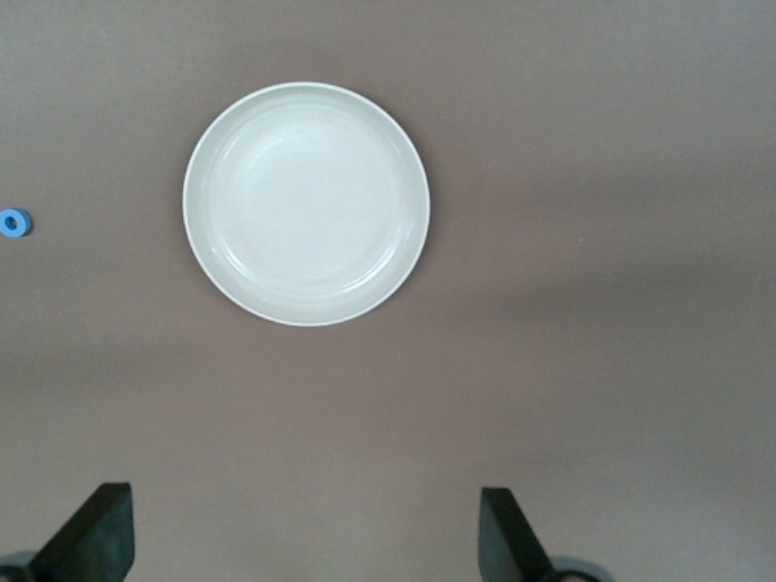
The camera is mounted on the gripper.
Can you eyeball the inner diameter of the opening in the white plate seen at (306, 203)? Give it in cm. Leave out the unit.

18.6

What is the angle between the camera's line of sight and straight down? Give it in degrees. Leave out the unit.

20

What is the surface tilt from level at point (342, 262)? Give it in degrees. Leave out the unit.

2

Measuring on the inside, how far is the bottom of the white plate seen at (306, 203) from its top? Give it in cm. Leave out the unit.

1.5

